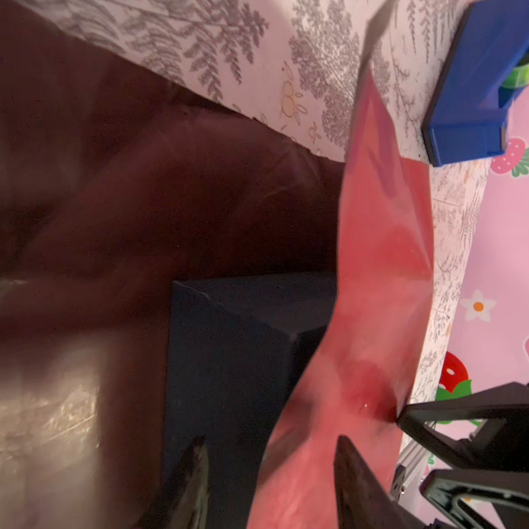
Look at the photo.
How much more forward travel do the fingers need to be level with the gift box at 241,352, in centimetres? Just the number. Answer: 2.4
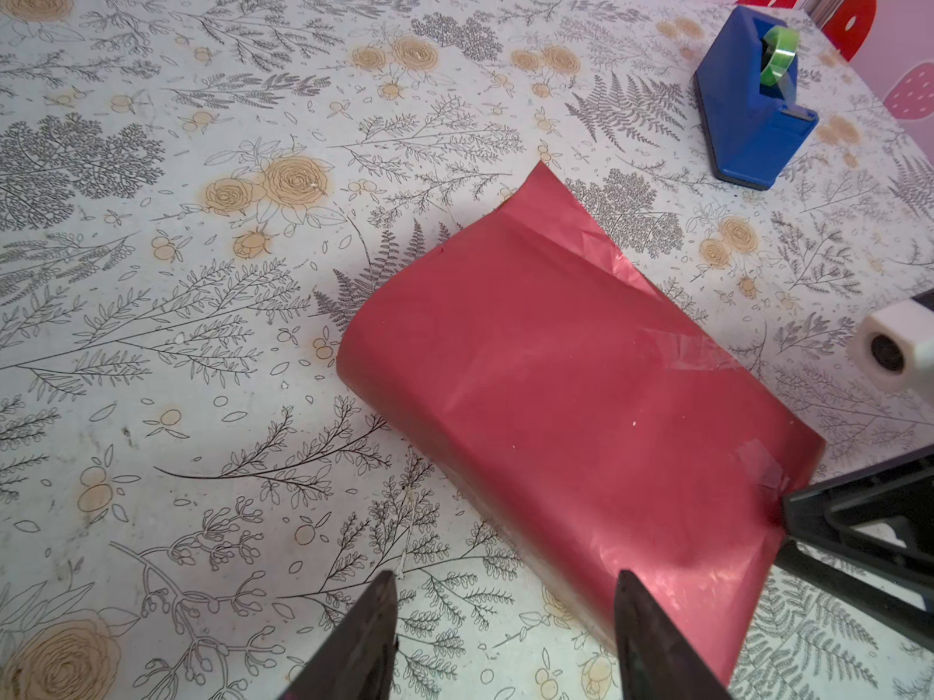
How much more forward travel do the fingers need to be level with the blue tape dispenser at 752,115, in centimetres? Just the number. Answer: 34.0
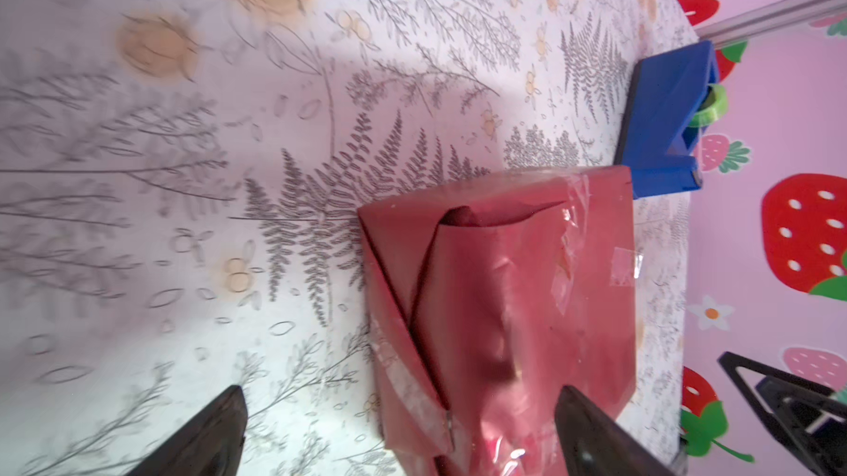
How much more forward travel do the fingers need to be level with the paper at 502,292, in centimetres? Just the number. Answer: 1.9
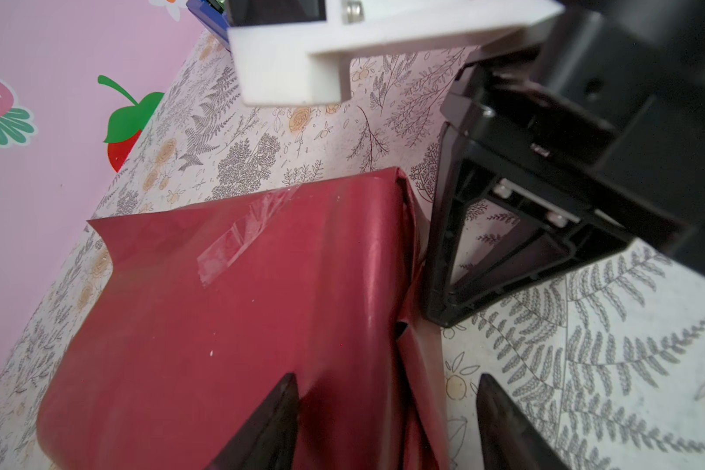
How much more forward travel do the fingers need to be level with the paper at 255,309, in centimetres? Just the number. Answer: 3.1
